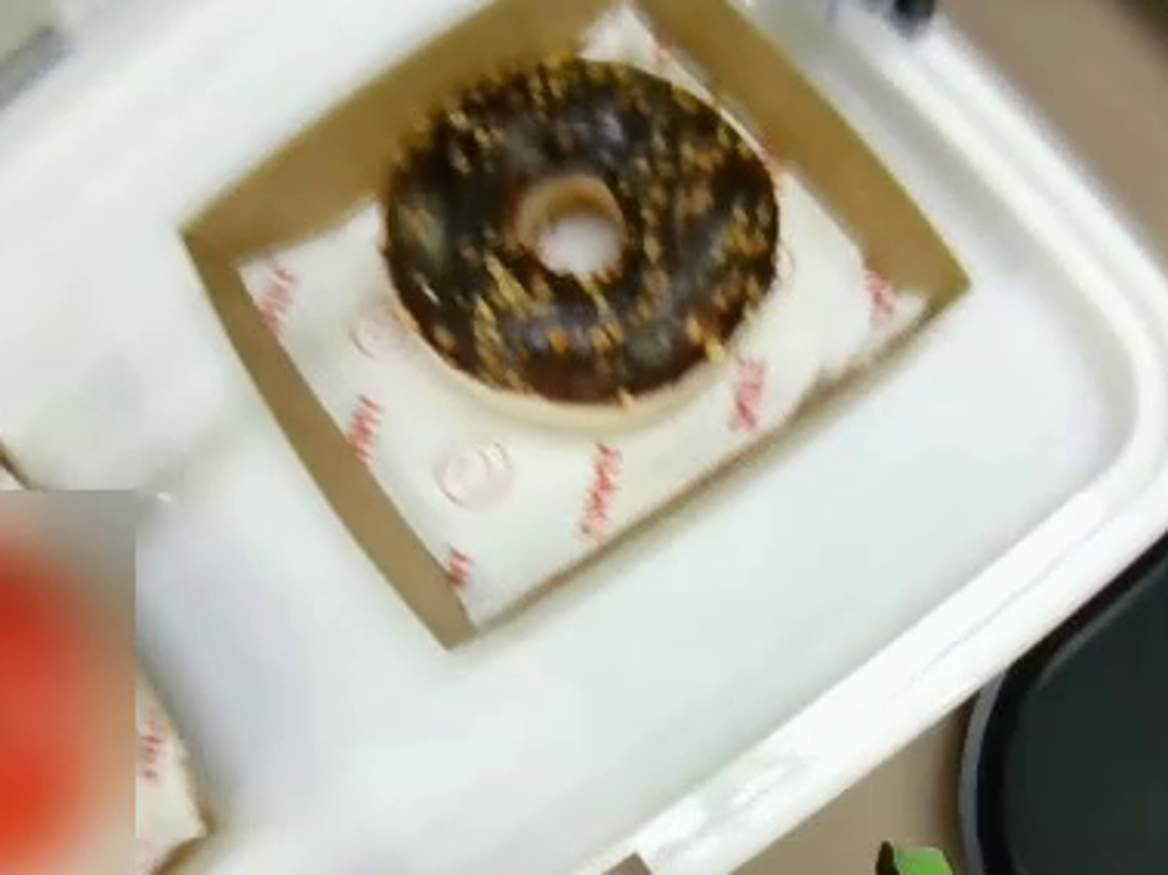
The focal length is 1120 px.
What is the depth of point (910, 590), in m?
0.247
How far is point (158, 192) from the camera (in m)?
0.306
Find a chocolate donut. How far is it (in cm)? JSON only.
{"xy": [553, 140], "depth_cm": 24.9}
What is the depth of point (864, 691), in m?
0.233
